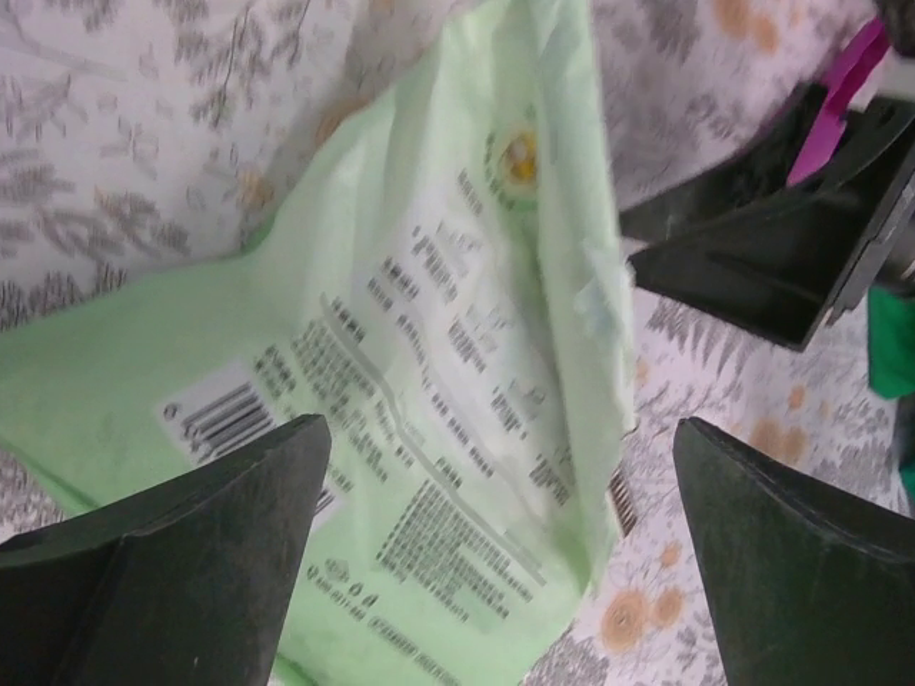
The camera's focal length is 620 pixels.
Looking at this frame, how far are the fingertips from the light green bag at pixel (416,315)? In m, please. Around 0.084 m
